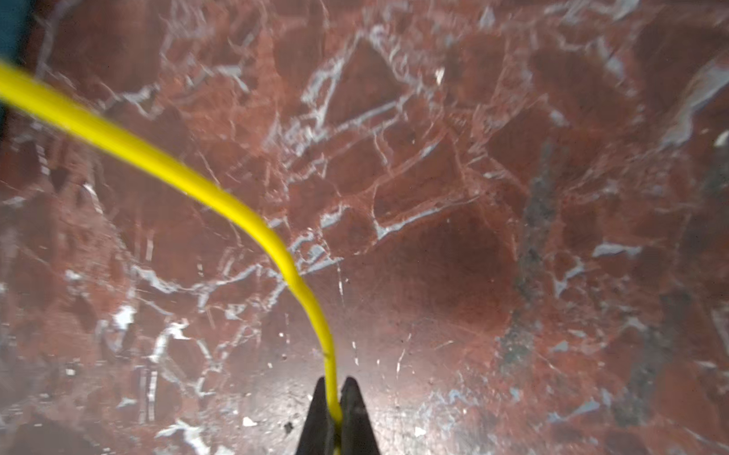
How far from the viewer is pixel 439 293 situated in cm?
14.7

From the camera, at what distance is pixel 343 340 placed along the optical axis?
15.9 cm

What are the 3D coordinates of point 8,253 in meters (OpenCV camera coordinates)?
(-0.331, 0.023, 0.247)

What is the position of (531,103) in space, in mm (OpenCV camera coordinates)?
(71, -50, 137)

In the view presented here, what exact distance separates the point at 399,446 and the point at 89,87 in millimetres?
318

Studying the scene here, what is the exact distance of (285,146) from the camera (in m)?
0.169

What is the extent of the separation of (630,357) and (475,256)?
2.51 inches

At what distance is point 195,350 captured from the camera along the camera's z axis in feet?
0.610

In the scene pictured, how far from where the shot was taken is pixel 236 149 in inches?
6.99

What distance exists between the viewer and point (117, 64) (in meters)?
0.207

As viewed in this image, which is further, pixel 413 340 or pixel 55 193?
pixel 55 193

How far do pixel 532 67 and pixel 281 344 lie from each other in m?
0.177

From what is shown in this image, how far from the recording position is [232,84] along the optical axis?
0.178 metres

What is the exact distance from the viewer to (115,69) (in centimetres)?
20.7

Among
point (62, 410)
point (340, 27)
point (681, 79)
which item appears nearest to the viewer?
point (681, 79)

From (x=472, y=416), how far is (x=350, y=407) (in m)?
0.091

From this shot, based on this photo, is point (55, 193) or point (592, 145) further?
point (55, 193)
